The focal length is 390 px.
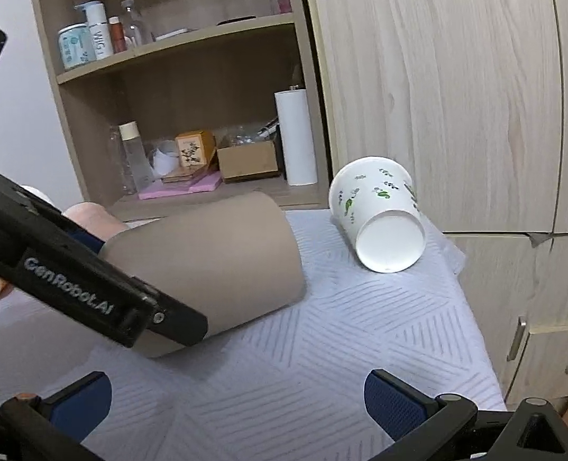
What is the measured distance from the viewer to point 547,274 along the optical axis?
62.3 cm

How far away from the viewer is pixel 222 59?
0.864 metres

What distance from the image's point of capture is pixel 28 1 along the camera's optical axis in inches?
34.27

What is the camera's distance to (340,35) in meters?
0.516

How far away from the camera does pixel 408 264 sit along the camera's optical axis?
28.4 centimetres

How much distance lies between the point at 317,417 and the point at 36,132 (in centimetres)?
126.8

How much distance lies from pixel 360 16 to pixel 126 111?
63.6 cm

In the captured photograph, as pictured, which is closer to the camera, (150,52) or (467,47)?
(467,47)

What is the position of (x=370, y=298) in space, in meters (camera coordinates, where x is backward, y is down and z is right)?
(-0.258, 0.044, 0.058)

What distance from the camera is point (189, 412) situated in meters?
0.180

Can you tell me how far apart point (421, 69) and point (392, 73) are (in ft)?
0.145

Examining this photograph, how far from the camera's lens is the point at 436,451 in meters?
0.064

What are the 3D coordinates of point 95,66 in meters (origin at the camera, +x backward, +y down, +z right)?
(-0.633, -0.319, -0.337)

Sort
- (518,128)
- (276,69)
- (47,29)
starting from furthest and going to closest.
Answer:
(276,69) → (47,29) → (518,128)

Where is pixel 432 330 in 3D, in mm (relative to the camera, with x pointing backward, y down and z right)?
(-221, 58, 91)

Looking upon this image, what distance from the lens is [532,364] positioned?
2.295 feet

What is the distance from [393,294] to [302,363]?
0.291ft

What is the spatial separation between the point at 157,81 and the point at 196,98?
10.9 cm

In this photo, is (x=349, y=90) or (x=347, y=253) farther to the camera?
(x=349, y=90)

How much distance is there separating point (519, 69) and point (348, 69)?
0.268m

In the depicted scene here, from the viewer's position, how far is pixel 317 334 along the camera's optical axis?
0.755 ft

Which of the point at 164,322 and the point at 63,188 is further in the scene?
the point at 63,188

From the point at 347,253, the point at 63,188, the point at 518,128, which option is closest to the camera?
the point at 347,253
